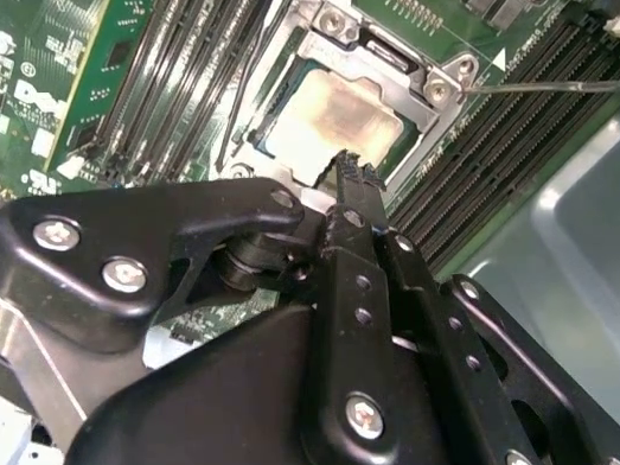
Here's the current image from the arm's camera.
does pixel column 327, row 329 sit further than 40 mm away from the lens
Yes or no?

Yes

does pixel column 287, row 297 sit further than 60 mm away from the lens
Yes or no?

Yes

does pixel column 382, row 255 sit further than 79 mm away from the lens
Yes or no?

Yes

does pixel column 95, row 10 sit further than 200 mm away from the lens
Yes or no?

No

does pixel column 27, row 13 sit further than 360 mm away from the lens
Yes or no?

No

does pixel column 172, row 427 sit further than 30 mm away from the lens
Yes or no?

Yes

